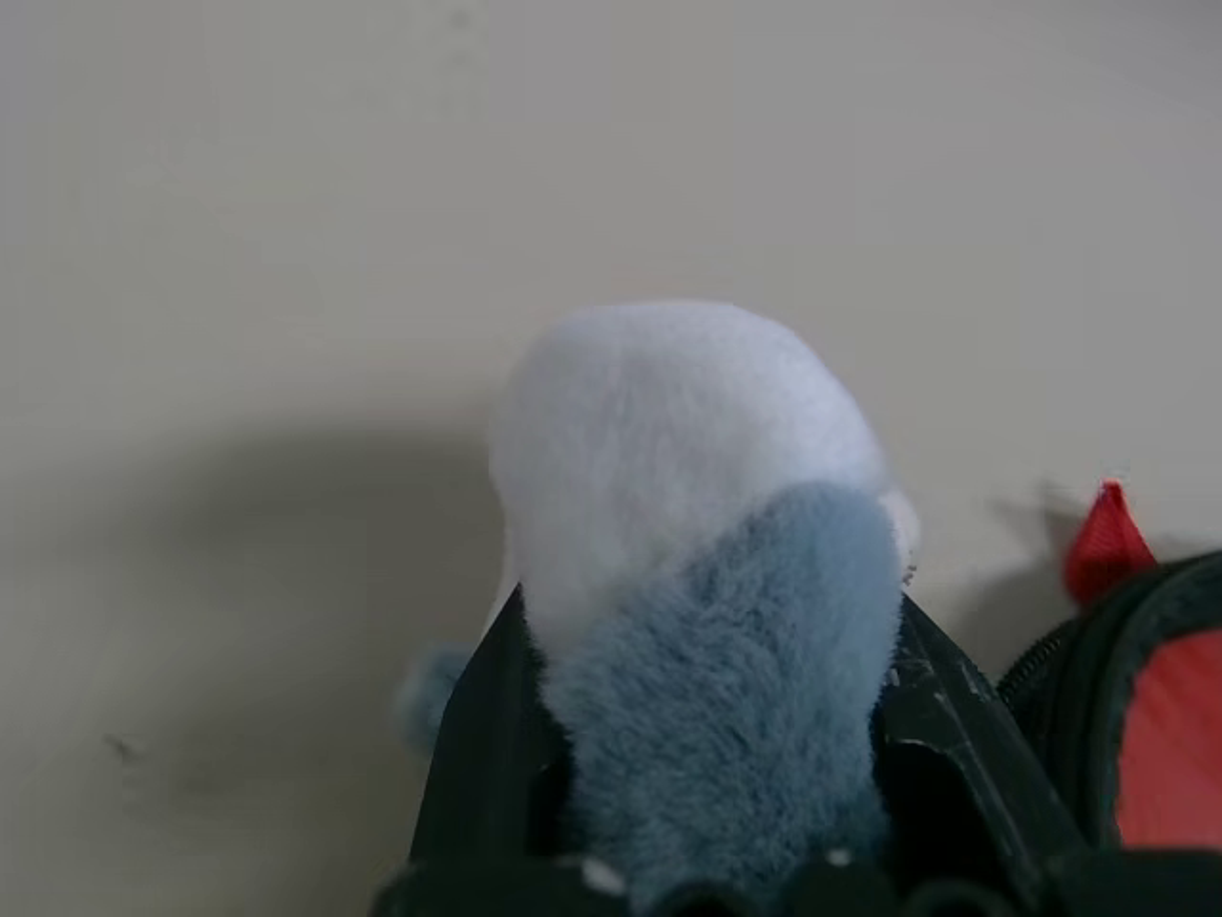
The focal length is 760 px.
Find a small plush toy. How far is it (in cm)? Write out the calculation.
Location: (711, 524)
Opposite edges: (527, 623), (899, 587)
Apparent span = √((899 - 527)² + (623 - 587)²) = 374 px
Actual span ≈ 3.4 cm
Depth = focal length · actual span / apparent span = 760 · 3.4 / 374 = 6.9 cm
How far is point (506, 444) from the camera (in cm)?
8.0
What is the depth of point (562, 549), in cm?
6.9
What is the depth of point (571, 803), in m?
0.062
